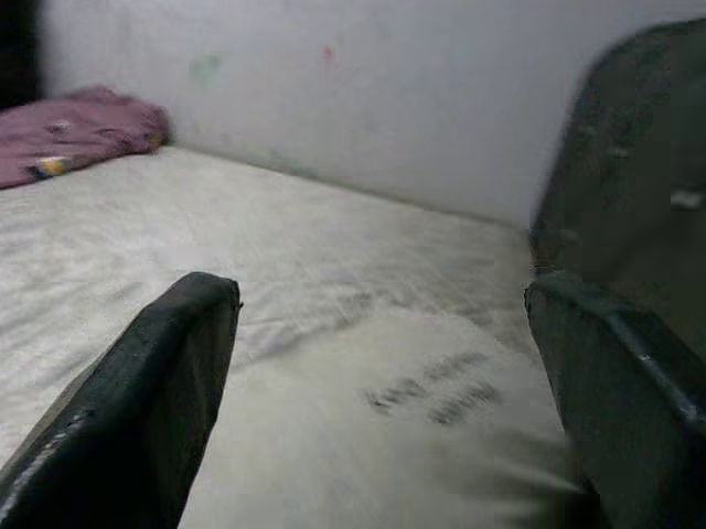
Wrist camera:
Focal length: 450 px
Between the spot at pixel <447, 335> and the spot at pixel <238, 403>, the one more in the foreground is the spot at pixel <238, 403>.
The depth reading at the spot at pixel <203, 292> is 9 cm.
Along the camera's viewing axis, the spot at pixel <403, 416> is 38 cm out.
